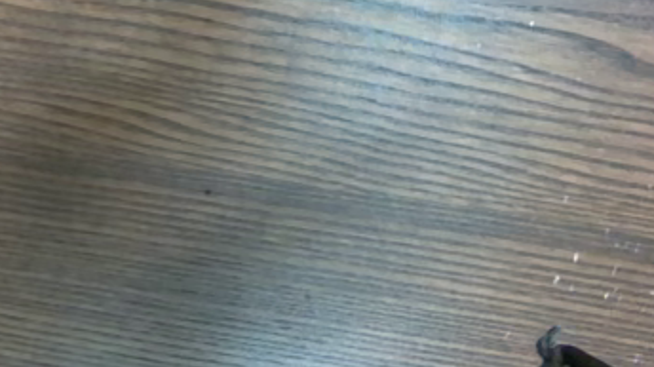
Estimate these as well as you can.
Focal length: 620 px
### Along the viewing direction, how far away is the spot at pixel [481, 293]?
It's 24.4 cm away.

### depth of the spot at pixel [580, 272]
Somewhere near 24.7 cm.

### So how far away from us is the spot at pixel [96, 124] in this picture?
Somewhere near 21.5 cm.

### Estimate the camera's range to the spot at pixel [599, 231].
That's 24.4 cm.

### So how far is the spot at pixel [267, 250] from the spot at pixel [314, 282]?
Around 2.2 cm, point to point.

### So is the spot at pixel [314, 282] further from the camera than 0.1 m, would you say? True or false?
true

